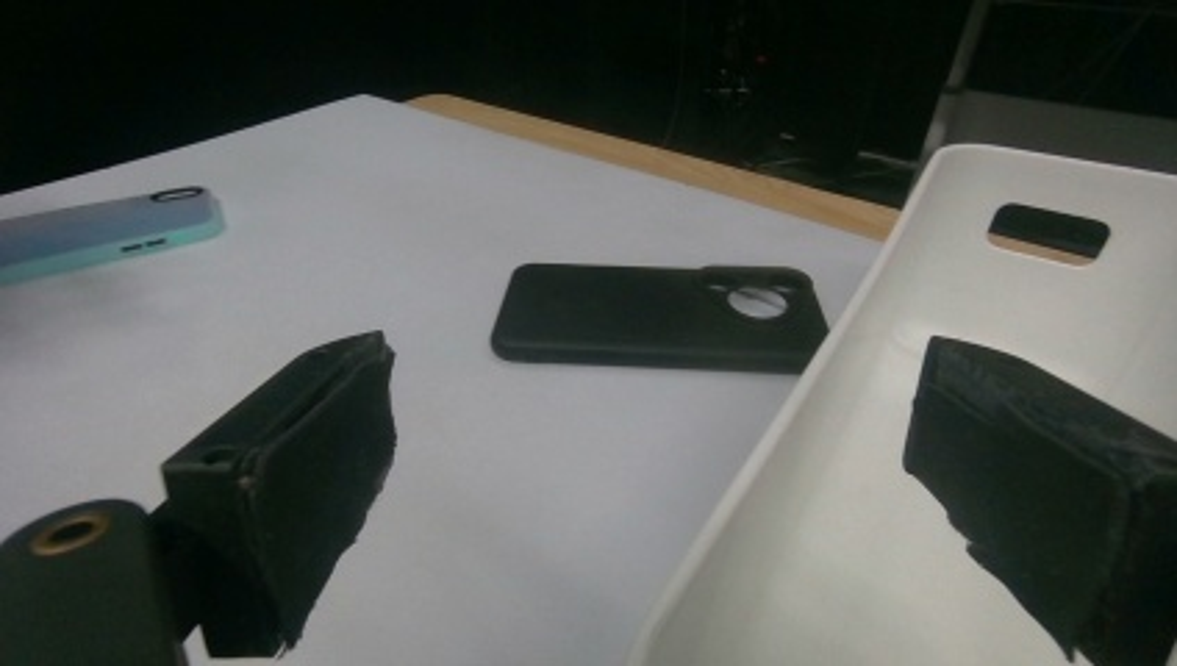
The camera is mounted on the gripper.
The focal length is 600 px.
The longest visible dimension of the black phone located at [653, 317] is sixteen centimetres.
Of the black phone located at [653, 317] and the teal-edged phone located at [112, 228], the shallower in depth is the black phone.
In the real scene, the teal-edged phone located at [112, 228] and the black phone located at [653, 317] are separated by thirty-five centimetres, point to point.
